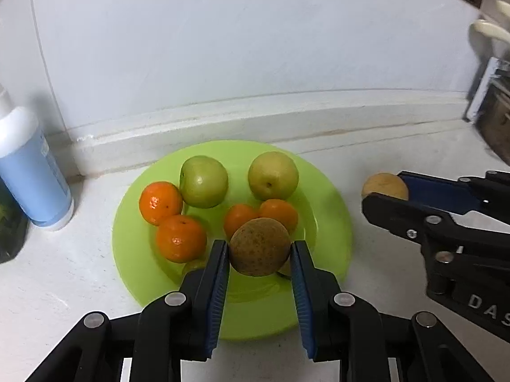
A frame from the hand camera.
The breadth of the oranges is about 4.3 cm.
